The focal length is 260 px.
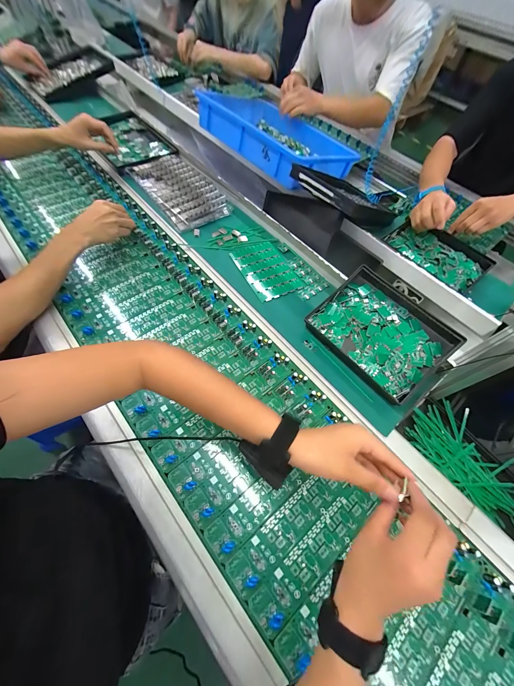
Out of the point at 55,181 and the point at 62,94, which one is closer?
the point at 55,181

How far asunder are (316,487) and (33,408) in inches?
14.71

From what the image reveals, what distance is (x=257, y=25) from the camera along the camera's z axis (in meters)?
1.221

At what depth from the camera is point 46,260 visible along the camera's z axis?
488 mm

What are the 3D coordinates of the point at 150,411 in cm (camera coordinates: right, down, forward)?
(-18.0, 11.7, 42.9)

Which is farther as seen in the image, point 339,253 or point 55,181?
point 55,181

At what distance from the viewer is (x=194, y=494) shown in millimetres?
372

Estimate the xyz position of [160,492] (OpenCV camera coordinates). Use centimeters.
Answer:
(-13.8, 21.5, 36.3)

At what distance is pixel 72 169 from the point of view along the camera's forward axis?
77.1 centimetres

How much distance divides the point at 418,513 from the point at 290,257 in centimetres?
54.9

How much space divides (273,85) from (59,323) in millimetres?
1492

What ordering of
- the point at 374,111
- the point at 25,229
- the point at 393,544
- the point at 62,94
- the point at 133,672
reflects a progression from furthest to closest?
1. the point at 62,94
2. the point at 374,111
3. the point at 25,229
4. the point at 133,672
5. the point at 393,544

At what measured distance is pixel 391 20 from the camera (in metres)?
0.810

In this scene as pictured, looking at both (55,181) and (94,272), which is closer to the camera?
(94,272)

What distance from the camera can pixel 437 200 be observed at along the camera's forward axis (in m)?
0.625

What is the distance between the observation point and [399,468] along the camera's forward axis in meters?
0.281

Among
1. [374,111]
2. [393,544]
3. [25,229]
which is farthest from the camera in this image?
[374,111]

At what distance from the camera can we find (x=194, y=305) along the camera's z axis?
1.799ft

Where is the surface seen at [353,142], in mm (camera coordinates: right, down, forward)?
(388, -800, 1051)

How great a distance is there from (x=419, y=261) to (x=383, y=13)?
32.74 inches

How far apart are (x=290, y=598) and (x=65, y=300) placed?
2.081ft

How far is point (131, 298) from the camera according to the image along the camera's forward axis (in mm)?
550

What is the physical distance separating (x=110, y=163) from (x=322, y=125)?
2.726ft
